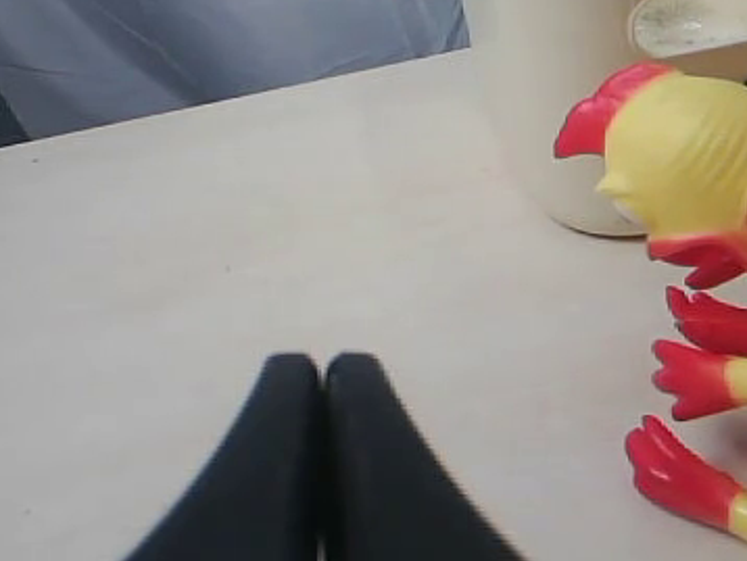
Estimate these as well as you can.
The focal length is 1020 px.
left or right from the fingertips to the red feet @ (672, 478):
Right
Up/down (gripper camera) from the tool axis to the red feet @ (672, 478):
Down
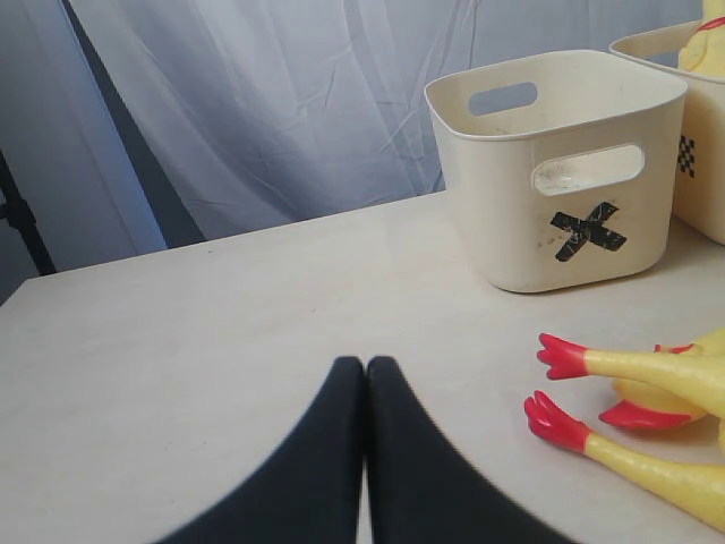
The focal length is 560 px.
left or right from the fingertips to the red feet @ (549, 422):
Right
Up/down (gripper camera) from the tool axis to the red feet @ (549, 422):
Down
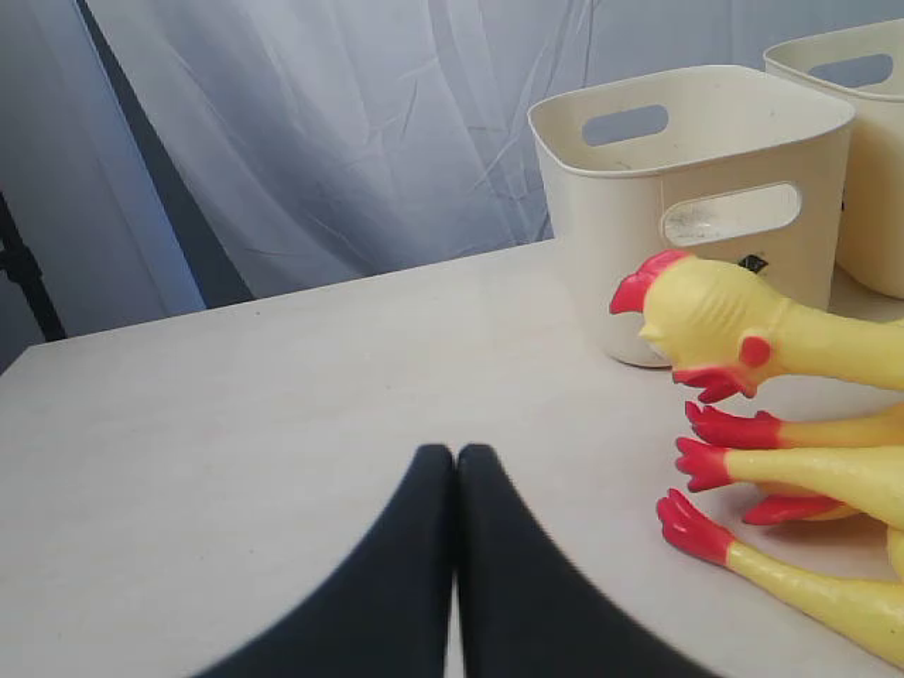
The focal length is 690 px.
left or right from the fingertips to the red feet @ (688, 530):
Right
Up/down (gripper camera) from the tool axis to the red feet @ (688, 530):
Down
